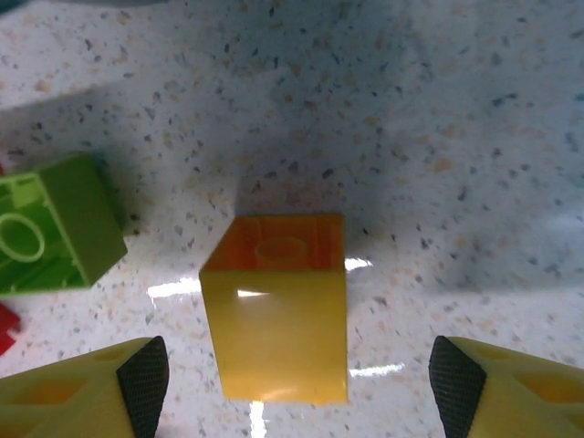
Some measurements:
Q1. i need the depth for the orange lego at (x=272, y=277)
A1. 3.0 inches

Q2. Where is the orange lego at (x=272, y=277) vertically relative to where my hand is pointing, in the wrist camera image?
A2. up: 1.1 inches

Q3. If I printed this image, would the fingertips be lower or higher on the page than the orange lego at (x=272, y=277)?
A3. lower

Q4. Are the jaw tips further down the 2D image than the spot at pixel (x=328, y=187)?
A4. yes

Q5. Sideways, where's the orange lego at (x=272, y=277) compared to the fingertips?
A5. left: 0.2 inches

